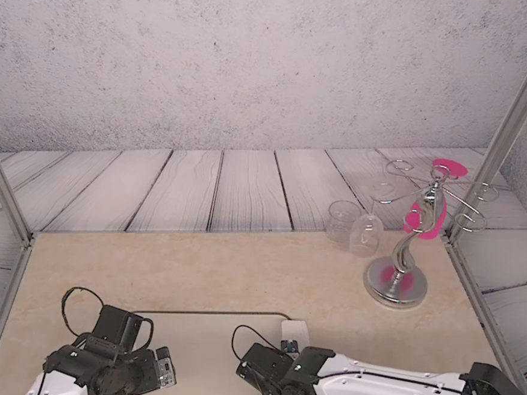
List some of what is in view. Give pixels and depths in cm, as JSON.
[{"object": "chrome pink glass holder stand", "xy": [389, 282], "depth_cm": 111.8}, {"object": "clear wine glass", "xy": [366, 232], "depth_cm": 103.2}, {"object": "clear drinking glass", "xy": [339, 213], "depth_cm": 121.9}]
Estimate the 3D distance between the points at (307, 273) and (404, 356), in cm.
29.5
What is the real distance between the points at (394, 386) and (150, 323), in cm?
35.5
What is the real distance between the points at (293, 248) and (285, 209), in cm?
10.7
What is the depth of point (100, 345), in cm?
64.8
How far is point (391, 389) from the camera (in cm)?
53.3
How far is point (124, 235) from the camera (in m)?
1.253
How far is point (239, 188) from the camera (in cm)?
116.3
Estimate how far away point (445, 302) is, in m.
1.092
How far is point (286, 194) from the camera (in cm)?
117.9
